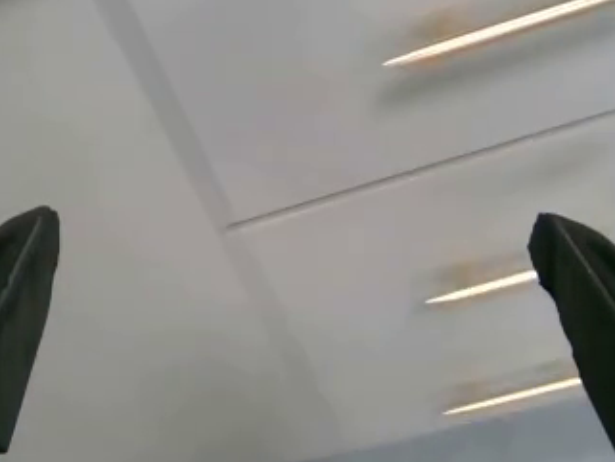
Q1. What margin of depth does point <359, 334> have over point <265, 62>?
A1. 0.212 meters

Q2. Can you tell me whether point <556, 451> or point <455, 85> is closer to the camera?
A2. Point <455, 85>

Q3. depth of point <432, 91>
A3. 0.378 meters

